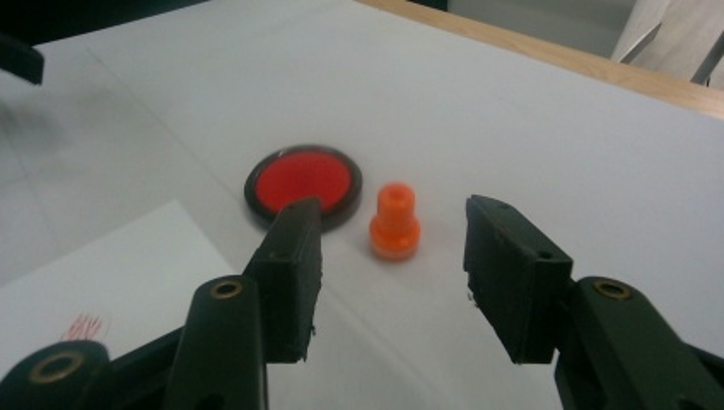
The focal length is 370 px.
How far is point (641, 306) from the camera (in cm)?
6.3
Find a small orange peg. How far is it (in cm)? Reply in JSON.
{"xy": [393, 222], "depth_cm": 18.0}
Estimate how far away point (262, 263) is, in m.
0.07
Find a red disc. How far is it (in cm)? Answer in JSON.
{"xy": [303, 185], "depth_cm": 21.7}
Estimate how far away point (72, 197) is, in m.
0.23
